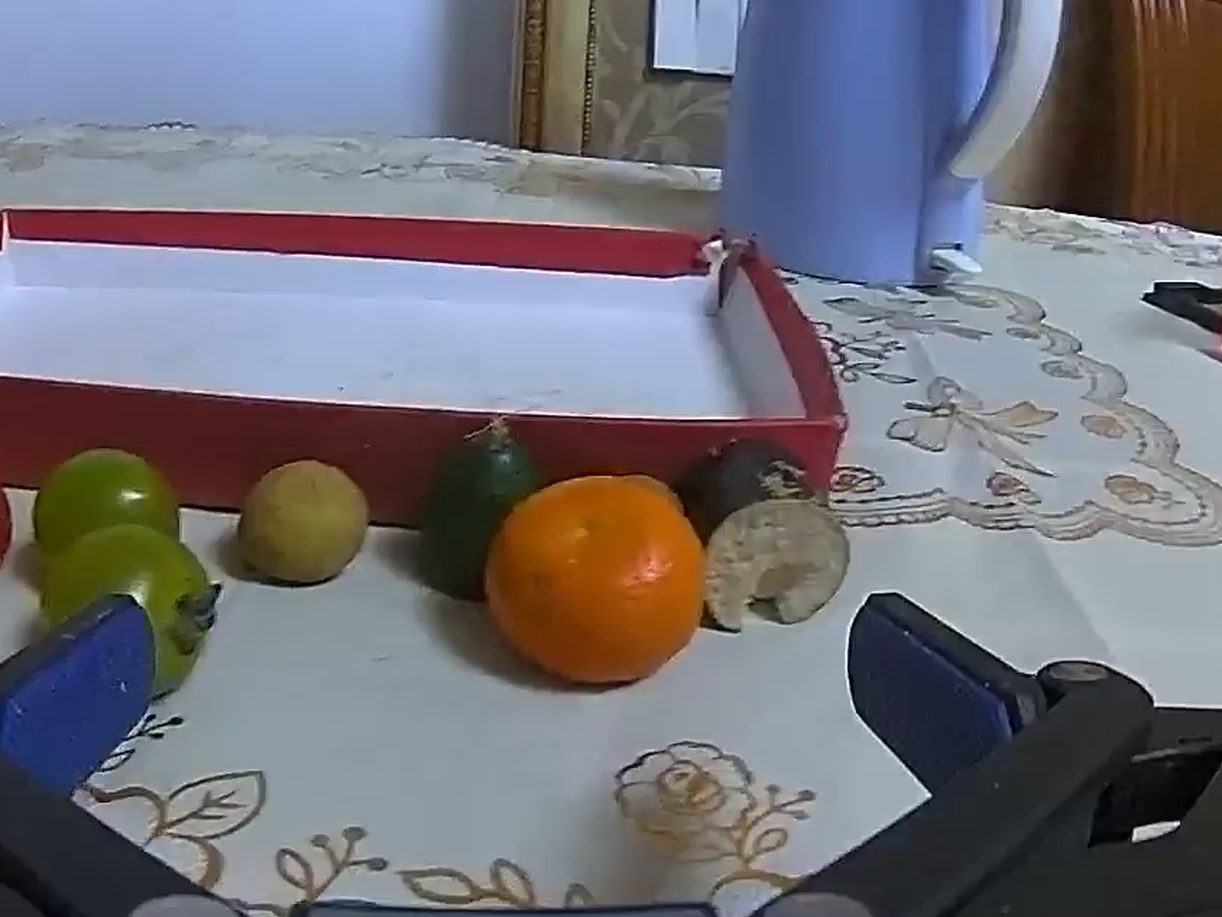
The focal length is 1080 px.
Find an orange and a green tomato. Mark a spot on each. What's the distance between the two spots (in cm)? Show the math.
Orange: at (599, 567), depth ≈ 20.6 cm
Green tomato: at (125, 560), depth ≈ 19.8 cm
Gap across the image ≈ 9.2 cm
Depth gap = 20.6 − 19.8 = 0.8 cm
Distance = √(gap across the image² + depth gap²) = √(9.2² + 0.8²) = 9.2 cm
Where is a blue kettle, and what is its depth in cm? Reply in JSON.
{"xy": [879, 97], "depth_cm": 50.0}
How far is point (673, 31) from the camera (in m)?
1.044
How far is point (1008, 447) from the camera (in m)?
0.334
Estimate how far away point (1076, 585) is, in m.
0.250
